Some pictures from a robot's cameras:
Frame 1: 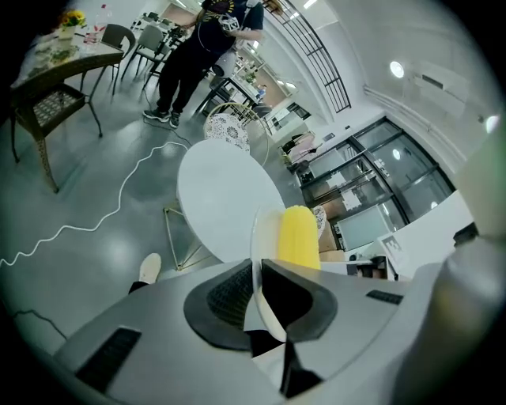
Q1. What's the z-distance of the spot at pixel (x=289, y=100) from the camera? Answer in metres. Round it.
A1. 4.5 metres

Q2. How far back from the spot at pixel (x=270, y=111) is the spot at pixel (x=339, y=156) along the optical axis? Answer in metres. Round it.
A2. 1.7 metres

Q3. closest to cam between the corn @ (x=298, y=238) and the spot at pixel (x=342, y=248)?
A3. the corn @ (x=298, y=238)

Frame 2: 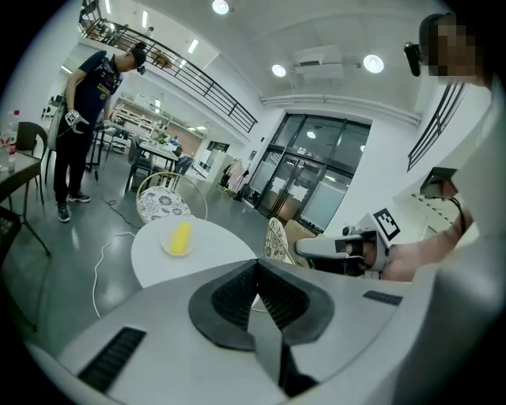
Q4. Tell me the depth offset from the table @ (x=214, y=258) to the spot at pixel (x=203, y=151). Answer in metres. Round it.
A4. 5.2 metres

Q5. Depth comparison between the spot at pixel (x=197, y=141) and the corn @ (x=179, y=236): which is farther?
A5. the spot at pixel (x=197, y=141)

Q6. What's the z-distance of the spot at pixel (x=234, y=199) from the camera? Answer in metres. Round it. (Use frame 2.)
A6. 4.5 metres

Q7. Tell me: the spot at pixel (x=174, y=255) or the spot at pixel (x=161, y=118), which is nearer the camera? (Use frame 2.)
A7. the spot at pixel (x=174, y=255)

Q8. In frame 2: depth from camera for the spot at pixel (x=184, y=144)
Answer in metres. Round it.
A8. 4.9 metres

